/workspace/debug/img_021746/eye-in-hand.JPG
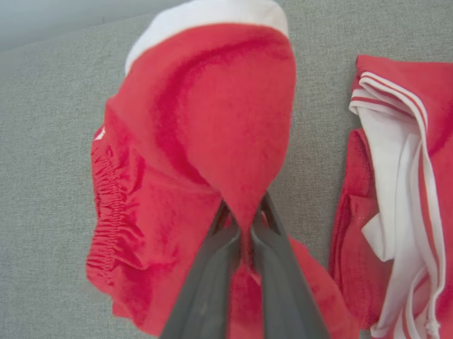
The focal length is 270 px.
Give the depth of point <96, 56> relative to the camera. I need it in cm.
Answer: About 26.1cm
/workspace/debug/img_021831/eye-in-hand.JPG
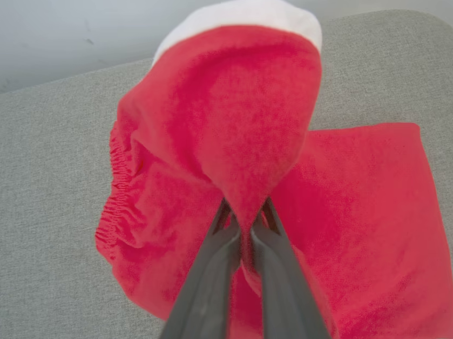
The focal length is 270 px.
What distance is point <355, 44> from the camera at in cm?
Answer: About 27.2cm
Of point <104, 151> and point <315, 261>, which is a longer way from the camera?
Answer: Point <104, 151>
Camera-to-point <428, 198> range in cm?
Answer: About 18.6cm
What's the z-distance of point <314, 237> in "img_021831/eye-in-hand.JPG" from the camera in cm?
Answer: About 19.4cm
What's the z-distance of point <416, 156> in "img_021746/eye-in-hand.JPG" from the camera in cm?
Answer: About 14.2cm
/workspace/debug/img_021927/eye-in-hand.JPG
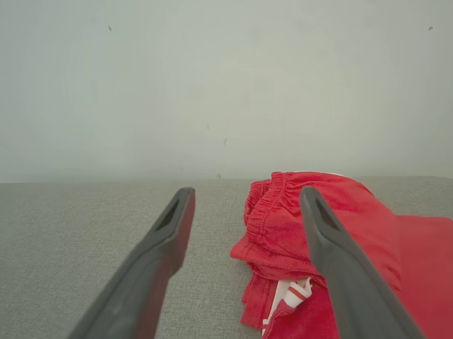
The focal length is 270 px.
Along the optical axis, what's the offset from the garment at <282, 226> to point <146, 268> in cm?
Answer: About -16.0cm
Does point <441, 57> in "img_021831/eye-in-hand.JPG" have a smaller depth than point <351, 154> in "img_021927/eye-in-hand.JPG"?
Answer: Yes
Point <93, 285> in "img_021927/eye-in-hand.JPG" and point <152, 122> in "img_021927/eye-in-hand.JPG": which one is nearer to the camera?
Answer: Point <93, 285> in "img_021927/eye-in-hand.JPG"
